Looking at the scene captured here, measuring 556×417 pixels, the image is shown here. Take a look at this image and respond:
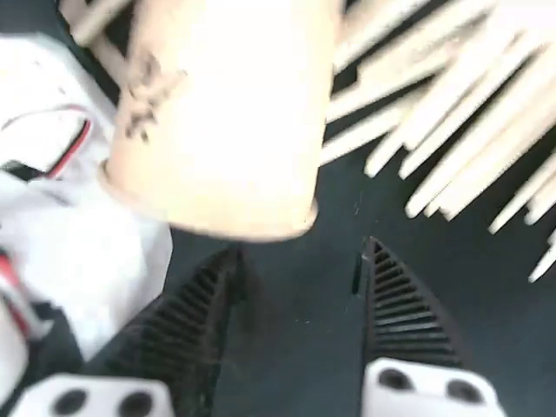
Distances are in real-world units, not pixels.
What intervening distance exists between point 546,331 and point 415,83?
190 mm

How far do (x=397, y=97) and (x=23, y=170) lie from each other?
0.522 feet

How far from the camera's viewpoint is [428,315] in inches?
3.77

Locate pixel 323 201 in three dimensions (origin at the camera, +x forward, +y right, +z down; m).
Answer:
(0.191, 0.025, -0.001)

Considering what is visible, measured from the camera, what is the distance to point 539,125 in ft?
0.577

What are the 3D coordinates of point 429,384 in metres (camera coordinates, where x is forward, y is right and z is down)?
(0.074, 0.029, 0.034)

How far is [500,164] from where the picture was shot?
0.183m

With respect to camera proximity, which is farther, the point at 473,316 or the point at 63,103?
the point at 473,316

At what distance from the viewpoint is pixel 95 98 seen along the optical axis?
0.158 m

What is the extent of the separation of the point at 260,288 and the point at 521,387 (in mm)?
207

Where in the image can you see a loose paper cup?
[222, 113]

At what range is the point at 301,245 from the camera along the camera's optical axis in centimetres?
20.1

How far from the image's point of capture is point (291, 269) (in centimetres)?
20.8

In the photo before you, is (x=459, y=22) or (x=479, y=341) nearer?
(x=459, y=22)

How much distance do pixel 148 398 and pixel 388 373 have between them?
0.046m

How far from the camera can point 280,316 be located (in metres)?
0.223

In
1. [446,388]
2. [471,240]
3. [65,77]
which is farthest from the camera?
[471,240]

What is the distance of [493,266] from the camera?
0.219 meters
